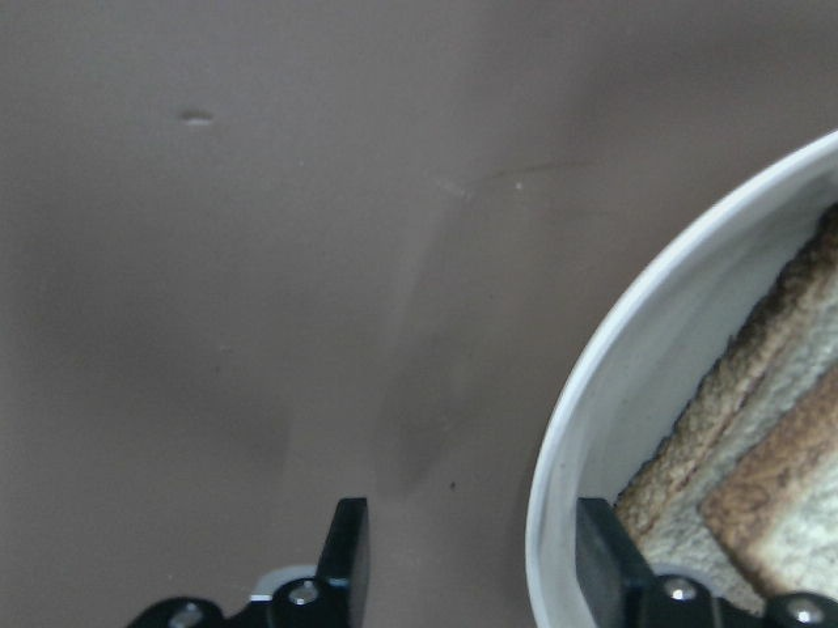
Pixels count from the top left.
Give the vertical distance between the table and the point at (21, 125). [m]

Roughly 0.000 metres.

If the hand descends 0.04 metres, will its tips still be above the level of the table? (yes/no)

No.

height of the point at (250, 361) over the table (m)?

Roughly 0.000 metres.

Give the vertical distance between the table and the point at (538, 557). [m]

Roughly 0.015 metres.

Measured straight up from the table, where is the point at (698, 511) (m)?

Roughly 0.023 metres.

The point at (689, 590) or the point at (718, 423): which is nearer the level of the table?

The point at (718, 423).

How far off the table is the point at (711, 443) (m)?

Roughly 0.020 metres.

